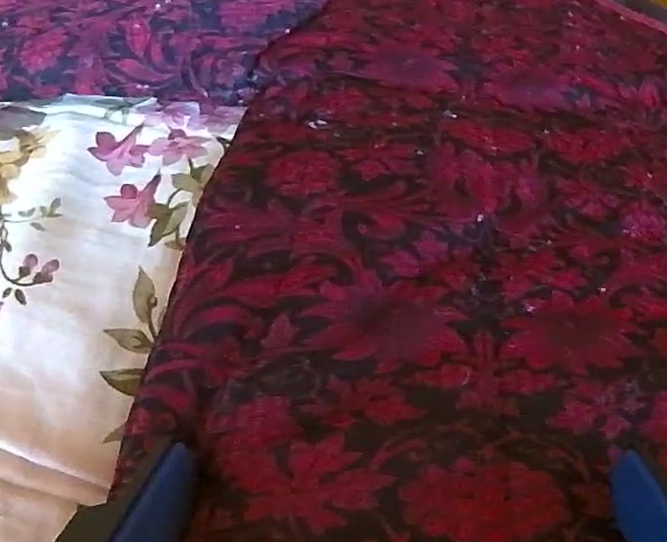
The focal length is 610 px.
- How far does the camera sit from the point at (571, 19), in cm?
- 25 cm
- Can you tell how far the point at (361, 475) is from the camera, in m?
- 0.11 m
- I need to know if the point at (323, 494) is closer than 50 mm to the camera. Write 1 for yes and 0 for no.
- 0
